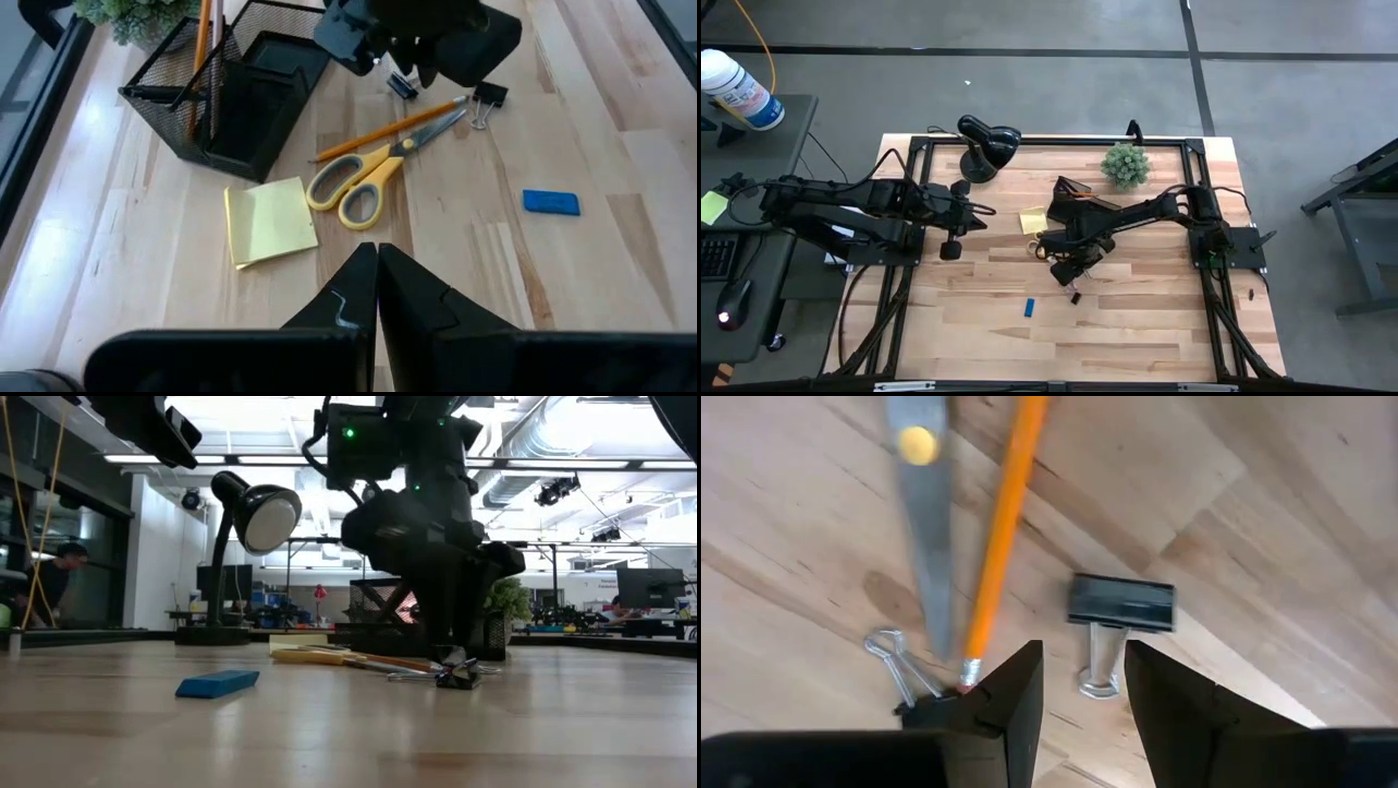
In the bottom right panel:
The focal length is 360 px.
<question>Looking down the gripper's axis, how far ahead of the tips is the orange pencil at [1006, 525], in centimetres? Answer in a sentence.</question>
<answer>The fingertips would come level with the orange pencil at [1006, 525] after a forward move of 1.3 centimetres.</answer>
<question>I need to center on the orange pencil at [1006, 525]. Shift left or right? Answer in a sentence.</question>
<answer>With the gripper as reference, the orange pencil at [1006, 525] sits to the left.</answer>
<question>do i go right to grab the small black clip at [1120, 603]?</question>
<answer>Yes</answer>
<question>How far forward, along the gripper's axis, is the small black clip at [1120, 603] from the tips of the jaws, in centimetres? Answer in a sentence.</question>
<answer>In the pointing direction, the distance still to close between the jaws and the small black clip at [1120, 603] is 1.2 centimetres.</answer>
